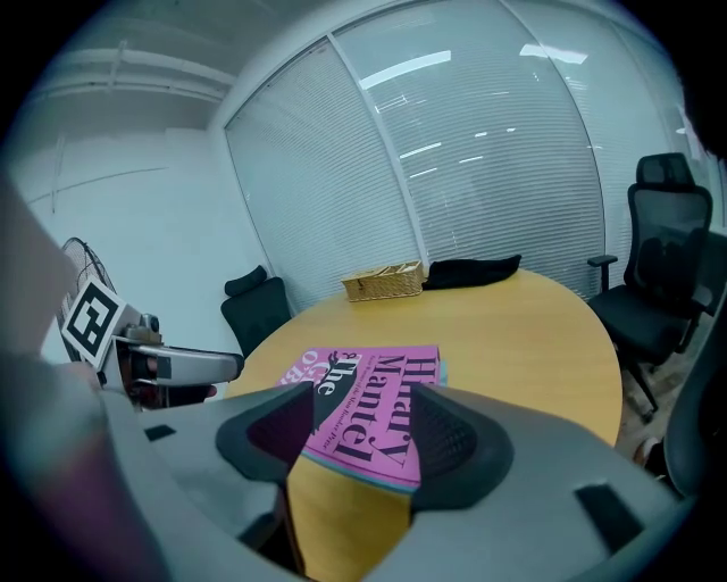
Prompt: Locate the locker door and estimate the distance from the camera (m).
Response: I don't see a locker door.

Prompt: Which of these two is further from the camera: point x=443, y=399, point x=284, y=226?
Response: Looks like point x=284, y=226.

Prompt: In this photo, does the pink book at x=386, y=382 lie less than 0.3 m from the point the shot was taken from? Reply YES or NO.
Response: YES

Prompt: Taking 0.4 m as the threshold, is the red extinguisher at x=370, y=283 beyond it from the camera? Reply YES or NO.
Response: No red extinguisher in view, so I can't say.

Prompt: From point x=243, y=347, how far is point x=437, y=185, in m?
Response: The distance is about 1.502 m.

